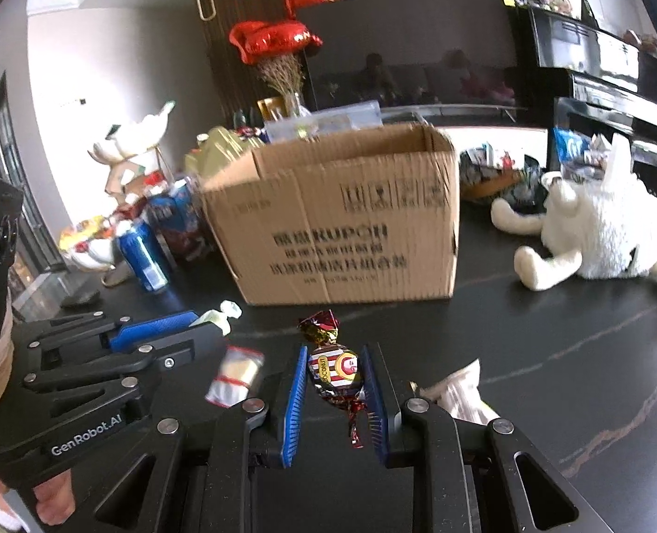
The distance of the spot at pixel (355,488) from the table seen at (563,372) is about 19.4 centimeters.
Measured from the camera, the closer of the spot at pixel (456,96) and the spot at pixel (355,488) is the spot at pixel (355,488).
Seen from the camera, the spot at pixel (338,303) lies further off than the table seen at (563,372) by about 13.4 centimeters.
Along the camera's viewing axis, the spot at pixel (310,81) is 135.5 centimeters out.
